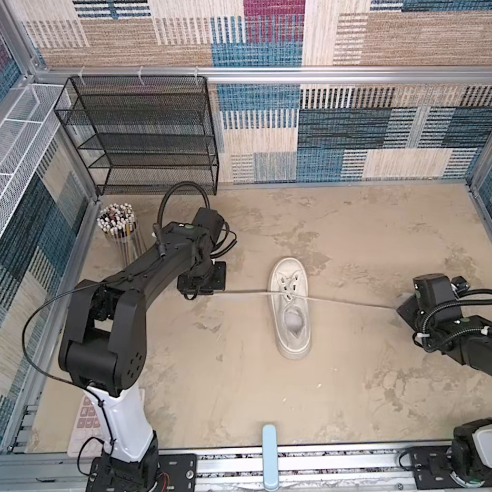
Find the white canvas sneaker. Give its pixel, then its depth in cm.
(290, 296), 91.0 cm
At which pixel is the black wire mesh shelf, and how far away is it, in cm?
(141, 132), 111.4 cm
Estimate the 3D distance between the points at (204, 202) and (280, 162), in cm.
39.4
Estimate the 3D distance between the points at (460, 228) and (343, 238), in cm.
33.4
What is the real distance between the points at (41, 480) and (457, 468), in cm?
77.5
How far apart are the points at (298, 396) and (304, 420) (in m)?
0.049
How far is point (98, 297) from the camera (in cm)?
52.8
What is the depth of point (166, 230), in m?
0.687
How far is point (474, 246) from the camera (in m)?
1.089
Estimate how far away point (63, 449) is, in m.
0.778
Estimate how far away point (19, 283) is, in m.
0.903
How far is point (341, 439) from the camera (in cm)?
79.2
